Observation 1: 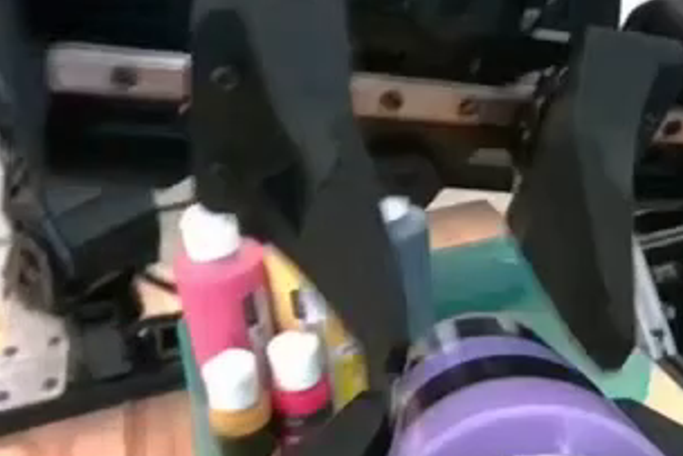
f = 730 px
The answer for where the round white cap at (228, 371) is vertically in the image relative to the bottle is down.
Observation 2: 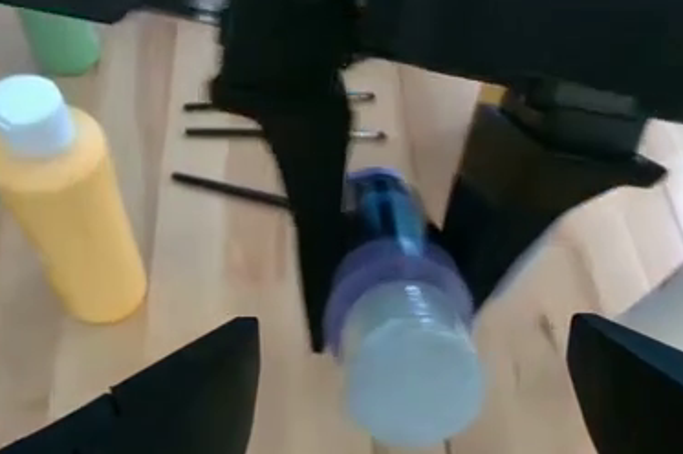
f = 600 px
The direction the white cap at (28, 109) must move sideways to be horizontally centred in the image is right.
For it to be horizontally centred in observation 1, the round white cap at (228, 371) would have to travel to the right.
